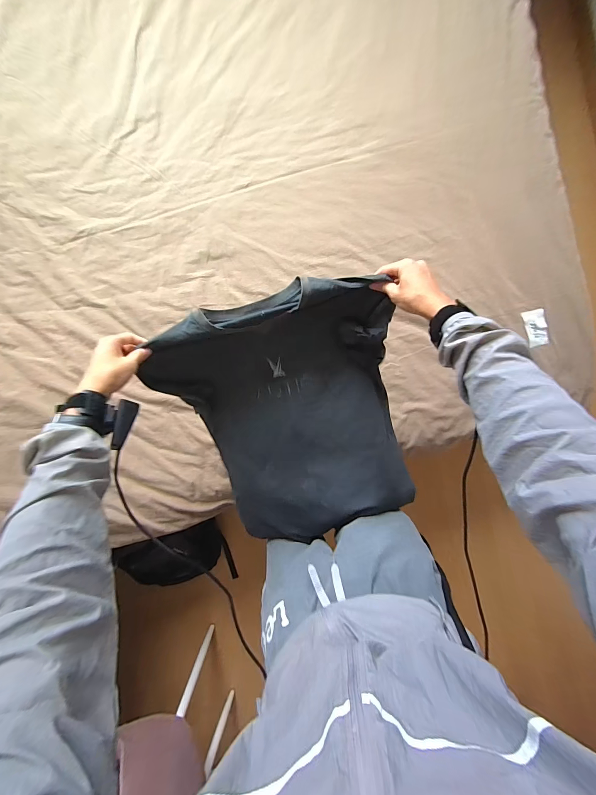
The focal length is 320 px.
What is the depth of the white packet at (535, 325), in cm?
82.7
